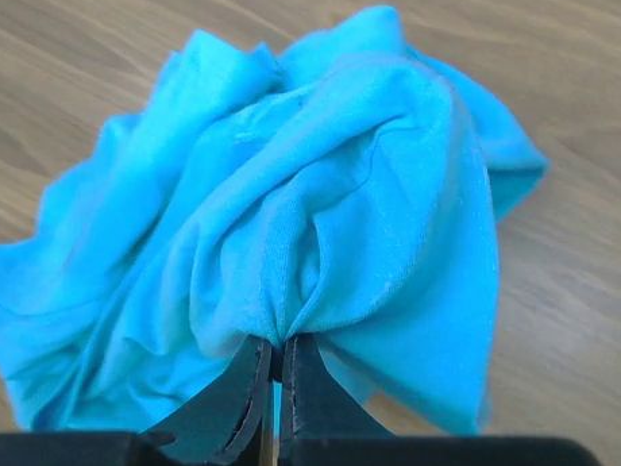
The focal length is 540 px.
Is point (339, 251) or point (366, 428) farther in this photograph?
point (339, 251)

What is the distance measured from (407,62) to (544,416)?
187mm

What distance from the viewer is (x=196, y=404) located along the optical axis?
3.46 inches

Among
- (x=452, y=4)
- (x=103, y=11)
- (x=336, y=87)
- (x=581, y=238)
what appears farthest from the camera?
(x=103, y=11)

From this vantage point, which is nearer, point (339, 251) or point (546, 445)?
point (546, 445)

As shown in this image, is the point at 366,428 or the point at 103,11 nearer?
the point at 366,428

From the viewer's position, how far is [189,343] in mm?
235

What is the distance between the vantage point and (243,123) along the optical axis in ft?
0.753

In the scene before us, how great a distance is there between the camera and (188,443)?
0.069 meters

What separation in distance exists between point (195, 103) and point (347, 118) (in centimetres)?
11.7

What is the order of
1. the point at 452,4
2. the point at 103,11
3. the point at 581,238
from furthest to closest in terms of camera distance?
the point at 103,11 > the point at 452,4 > the point at 581,238

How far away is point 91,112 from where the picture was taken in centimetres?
32.3

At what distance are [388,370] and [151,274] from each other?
13.3 cm

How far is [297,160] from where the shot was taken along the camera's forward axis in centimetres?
14.6

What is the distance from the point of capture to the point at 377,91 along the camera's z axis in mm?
143

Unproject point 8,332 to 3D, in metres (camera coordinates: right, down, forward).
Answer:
(-0.154, 0.051, 0.265)

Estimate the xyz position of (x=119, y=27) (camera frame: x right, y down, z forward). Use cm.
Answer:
(-11.4, -12.2, 32.2)

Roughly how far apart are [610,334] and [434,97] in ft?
0.548

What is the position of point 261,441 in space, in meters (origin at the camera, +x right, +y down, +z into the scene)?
(-0.007, 0.030, 0.075)

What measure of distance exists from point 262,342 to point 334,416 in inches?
1.79

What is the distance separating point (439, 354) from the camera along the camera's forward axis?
5.93 inches

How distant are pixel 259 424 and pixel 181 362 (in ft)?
0.581

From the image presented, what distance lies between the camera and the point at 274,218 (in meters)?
0.138
